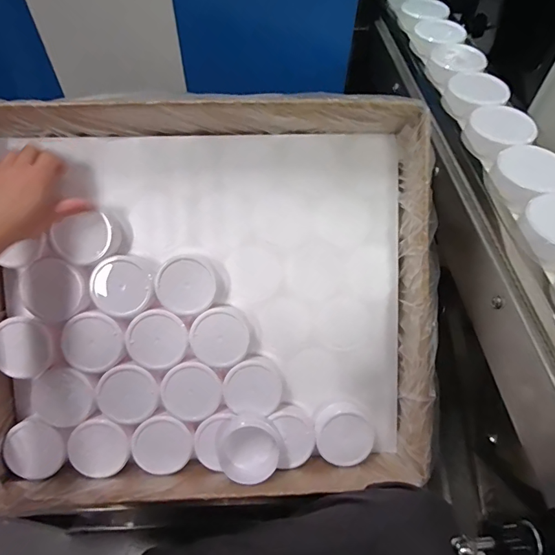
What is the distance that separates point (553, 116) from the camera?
0.678m

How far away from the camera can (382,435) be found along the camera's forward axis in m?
0.557

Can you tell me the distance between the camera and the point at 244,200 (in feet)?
1.754

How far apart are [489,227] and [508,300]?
0.276ft

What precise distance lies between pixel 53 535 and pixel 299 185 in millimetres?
737

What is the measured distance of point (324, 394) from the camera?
0.552 metres

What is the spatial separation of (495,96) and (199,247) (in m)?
0.419

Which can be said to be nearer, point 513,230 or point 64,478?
point 513,230

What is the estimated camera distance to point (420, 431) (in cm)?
47.5

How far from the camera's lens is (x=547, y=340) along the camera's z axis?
1.159 feet

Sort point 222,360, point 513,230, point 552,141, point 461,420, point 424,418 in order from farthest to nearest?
point 461,420 > point 552,141 > point 222,360 > point 424,418 > point 513,230

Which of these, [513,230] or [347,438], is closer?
[513,230]

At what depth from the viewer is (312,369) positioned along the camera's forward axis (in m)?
0.546

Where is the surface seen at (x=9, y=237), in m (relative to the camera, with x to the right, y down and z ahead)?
(-0.280, -0.041, 0.432)

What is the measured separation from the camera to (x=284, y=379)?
0.544m

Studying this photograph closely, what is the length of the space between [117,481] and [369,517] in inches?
12.01

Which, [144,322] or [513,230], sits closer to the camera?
[513,230]

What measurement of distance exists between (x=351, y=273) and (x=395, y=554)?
0.315 metres

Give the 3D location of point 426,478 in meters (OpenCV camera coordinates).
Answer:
(0.178, 0.240, 0.473)

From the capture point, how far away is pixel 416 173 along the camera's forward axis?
473mm

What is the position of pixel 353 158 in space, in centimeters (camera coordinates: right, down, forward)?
(9.8, -15.3, 53.3)

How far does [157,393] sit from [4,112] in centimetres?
36.0

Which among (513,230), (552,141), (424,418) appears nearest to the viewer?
(513,230)
